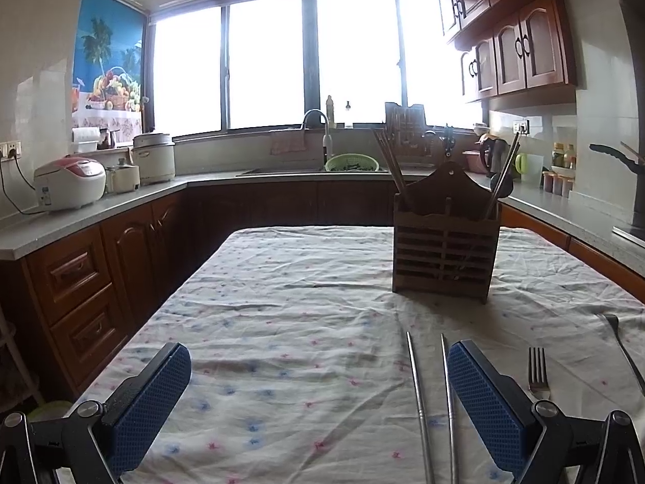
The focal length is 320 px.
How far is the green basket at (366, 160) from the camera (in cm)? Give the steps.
Actual size: about 29.8 cm
Edge pixels: (326, 162), (377, 162)
Apparent size = 377 - 326 = 51 px
Distance from the camera = focal length * actual size / apparent size = 320 * 29.8 / 51 = 187.0 cm
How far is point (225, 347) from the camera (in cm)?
31.9
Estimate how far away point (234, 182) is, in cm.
155.3
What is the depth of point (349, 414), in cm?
23.1
